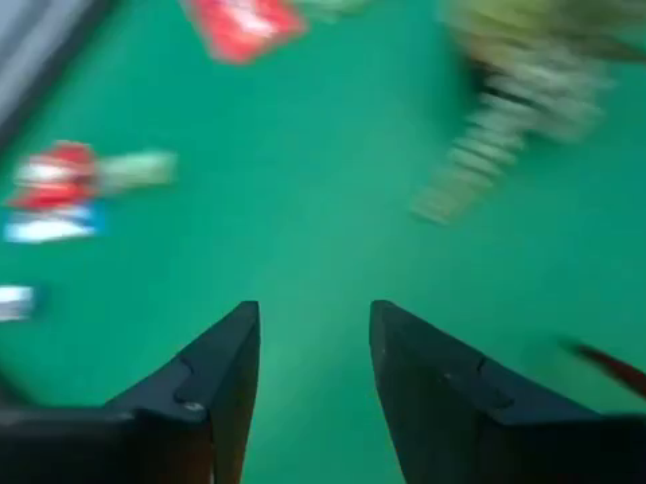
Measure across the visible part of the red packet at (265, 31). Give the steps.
True span ≈ 9.3 cm
Edges: (202, 31), (302, 31)
Span in the image = 302 − 202 = 100 px
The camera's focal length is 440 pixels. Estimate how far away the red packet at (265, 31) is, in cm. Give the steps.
Distance = focal length × true span ÷ span in the image = 440 × 9.3 ÷ 100 = 40.9 cm
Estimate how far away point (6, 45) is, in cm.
45.3
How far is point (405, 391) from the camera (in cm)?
7.9
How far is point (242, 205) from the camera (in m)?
0.358
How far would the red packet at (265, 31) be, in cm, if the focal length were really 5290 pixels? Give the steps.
Distance = focal length × true span ÷ span in the image = 5290 × 9.3 ÷ 100 = 492.0 cm
